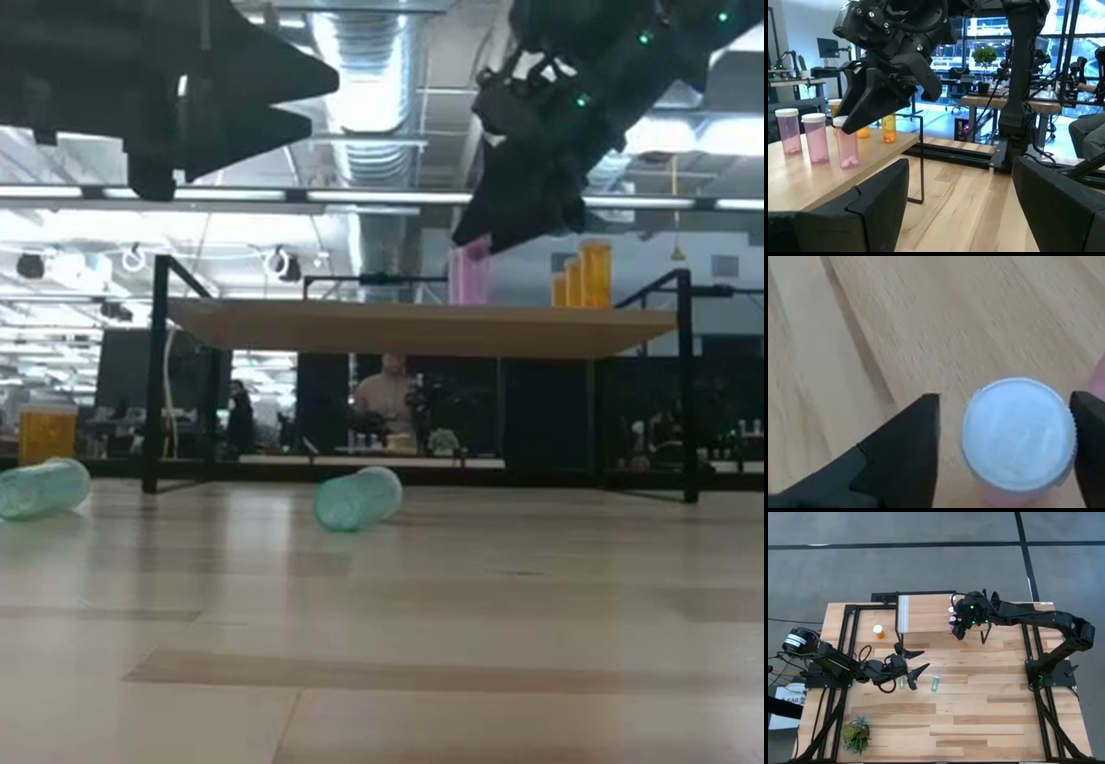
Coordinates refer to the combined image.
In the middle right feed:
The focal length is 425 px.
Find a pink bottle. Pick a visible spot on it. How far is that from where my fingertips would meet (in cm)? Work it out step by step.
Where the fingertips would meet: pixel (1006, 412), depth ~ 10.9 cm
Pink bottle: pixel (1017, 444), depth ~ 9.2 cm
Forward = object depth - fingertip depth = 9.2 - 10.9 = -1.7 cm
Right of the fingertips ~ 0.1 cm
Down from the fingertips ~ 0.4 cm
Distance = sqrt(forward**2 + right**2 + down**2) = sqrt((-1.7)**2 + 0.1**2 + 0.4**2) = 1.7 cm
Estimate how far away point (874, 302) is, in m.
0.184
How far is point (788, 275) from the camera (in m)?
0.377
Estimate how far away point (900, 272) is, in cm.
19.1
